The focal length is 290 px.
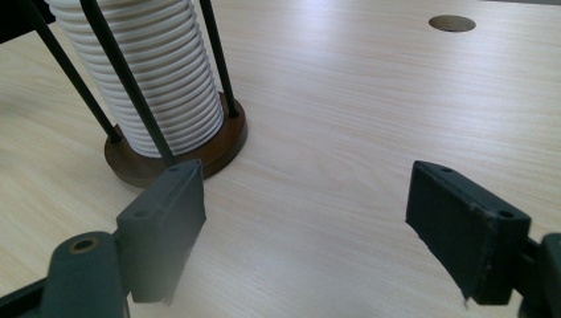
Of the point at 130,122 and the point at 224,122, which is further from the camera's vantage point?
the point at 224,122

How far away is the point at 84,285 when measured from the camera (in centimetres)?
4.9

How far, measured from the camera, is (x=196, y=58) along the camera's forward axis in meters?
0.176

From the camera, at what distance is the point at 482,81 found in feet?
0.816

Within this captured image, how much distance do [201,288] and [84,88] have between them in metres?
0.145

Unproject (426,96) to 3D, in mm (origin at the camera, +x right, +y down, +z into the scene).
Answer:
(123, -52, 241)

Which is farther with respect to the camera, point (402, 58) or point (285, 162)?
point (402, 58)

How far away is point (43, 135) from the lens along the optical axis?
24.6cm

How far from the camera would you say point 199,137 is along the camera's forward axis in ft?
0.650

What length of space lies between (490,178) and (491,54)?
0.544 ft

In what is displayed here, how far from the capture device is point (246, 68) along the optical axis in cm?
29.6

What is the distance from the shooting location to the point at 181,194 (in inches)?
3.09

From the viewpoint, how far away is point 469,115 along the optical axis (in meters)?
0.219

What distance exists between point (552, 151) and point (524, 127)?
0.025m

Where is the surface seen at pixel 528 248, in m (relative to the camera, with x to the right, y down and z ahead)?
(0.057, 0.021, 0.065)

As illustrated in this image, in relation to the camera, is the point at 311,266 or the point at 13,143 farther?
the point at 13,143

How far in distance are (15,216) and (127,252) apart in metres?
0.186

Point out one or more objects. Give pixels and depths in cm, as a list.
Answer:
- cups (163, 80): 16.3 cm
